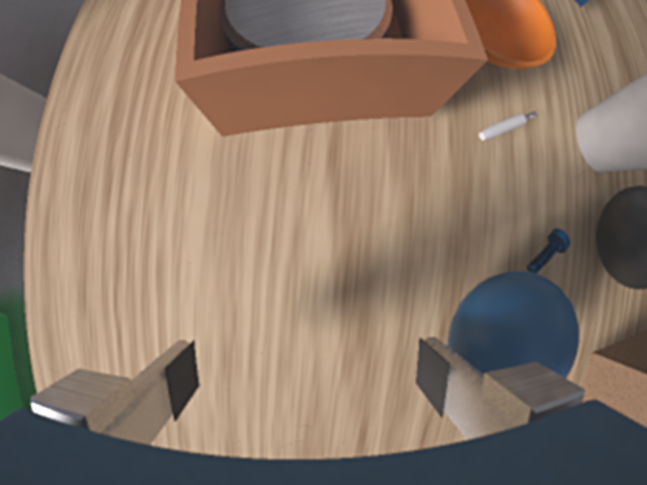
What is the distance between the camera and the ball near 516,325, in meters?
Its depth is about 0.104 m.
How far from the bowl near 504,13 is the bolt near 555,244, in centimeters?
Somewhere around 16.0 cm.
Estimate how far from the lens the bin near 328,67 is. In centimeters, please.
Approximately 10.0 cm.
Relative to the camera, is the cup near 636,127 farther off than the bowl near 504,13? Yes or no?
No.
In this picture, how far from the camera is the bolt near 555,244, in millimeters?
153 mm from the camera.
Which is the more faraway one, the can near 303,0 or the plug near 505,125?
The plug sits farther back.
